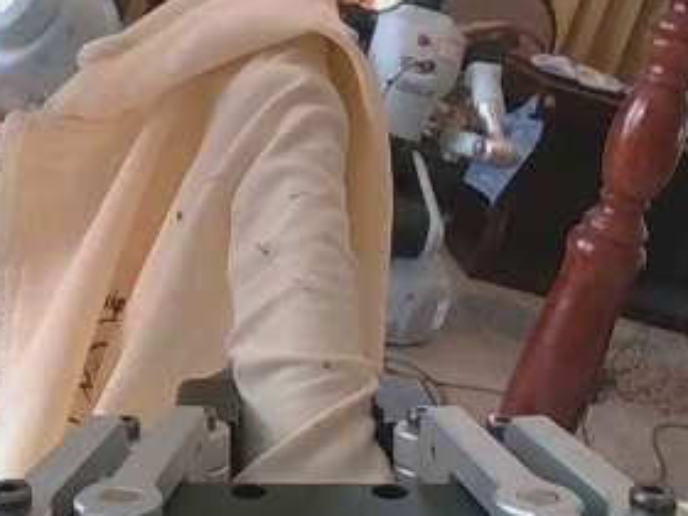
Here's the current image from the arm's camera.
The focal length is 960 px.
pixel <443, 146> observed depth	3.102 metres
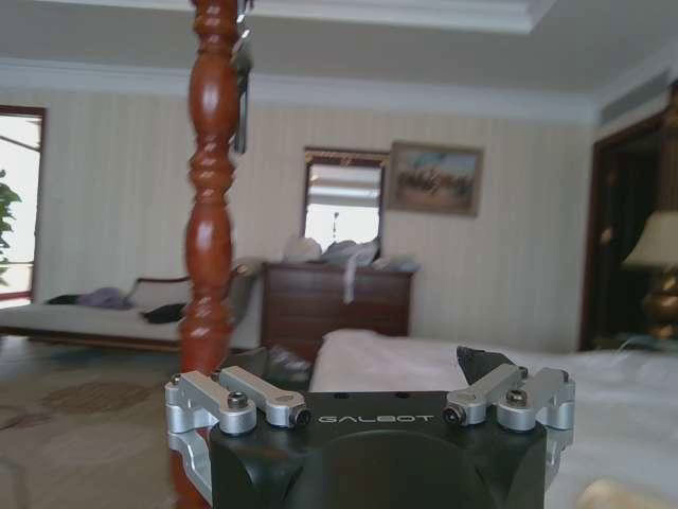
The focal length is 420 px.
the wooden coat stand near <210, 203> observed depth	0.658 metres
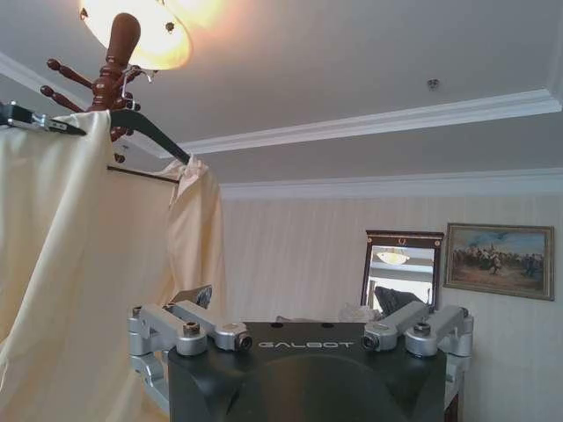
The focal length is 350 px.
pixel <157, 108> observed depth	3.390 metres
